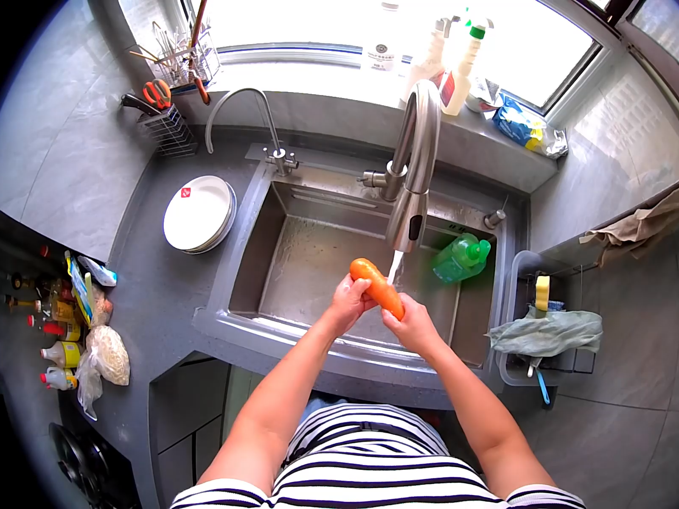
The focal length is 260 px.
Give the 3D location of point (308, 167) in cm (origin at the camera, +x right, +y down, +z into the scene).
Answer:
(-8.9, -23.9, 69.5)

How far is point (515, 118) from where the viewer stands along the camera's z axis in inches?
18.00

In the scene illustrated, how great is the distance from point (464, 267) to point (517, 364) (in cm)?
29.4

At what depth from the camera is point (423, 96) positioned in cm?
24.9

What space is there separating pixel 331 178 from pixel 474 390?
585 mm

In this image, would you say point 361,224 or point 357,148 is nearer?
point 357,148

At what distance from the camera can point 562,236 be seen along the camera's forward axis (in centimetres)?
43.8

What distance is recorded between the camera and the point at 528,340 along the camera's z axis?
43.2 cm

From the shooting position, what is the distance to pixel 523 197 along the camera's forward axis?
618 millimetres

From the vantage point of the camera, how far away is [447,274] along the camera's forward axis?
28.43 inches

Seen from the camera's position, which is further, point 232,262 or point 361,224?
point 361,224

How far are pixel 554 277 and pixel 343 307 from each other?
52.3 cm

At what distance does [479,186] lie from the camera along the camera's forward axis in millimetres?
646

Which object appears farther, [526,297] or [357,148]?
[357,148]

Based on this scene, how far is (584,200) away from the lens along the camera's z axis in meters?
0.37

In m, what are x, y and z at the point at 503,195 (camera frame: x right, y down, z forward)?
(0.474, -0.180, 0.645)

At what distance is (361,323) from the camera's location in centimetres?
75.1

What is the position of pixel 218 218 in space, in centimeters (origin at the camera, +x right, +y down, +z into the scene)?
(-29.2, -8.6, 57.7)

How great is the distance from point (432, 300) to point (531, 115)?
0.81 metres

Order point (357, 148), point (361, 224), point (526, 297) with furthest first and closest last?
point (361, 224), point (357, 148), point (526, 297)

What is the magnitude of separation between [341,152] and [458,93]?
349 millimetres

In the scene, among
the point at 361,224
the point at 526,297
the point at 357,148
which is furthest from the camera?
the point at 361,224

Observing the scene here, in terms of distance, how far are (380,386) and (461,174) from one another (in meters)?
0.58
